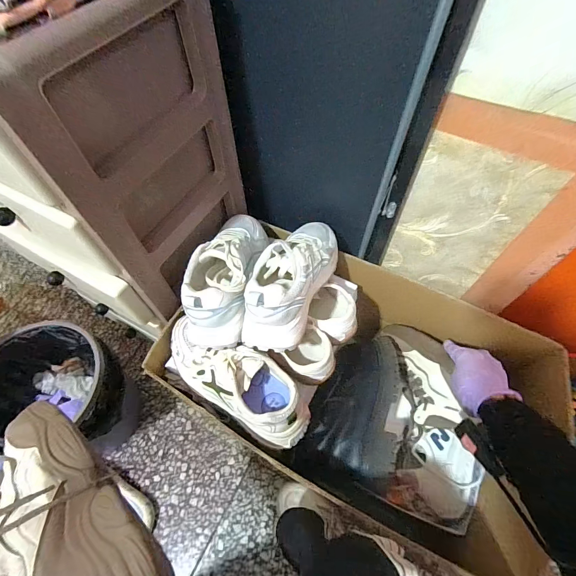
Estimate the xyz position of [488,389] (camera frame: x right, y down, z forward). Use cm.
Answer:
(27.5, 13.9, 45.4)

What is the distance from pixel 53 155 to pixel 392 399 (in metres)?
0.55

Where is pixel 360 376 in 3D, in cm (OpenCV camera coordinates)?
(12.9, 15.7, 58.7)

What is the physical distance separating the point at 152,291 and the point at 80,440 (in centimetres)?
21.2

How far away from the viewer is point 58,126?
11.21 inches

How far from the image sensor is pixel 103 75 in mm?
318

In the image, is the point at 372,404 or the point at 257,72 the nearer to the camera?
the point at 257,72

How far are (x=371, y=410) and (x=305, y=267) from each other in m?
0.28

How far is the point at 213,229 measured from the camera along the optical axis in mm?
593

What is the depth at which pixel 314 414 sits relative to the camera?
1.891 feet

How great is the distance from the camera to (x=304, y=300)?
1.476ft

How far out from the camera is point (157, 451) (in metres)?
0.74

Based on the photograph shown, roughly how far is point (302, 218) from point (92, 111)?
358mm

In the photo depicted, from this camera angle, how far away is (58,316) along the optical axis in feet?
3.03

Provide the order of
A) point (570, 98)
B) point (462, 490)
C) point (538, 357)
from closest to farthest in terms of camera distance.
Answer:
point (570, 98) < point (538, 357) < point (462, 490)

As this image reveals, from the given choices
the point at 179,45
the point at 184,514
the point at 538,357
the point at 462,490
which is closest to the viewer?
the point at 179,45

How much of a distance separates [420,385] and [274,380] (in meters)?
0.30

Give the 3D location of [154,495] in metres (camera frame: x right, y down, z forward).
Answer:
(-0.281, 0.436, 0.695)

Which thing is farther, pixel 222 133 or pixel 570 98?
pixel 222 133

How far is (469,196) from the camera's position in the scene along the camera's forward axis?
448 mm

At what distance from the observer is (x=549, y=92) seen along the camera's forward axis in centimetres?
31.7

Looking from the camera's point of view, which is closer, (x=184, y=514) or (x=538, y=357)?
(x=538, y=357)

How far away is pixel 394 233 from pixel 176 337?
0.40 metres
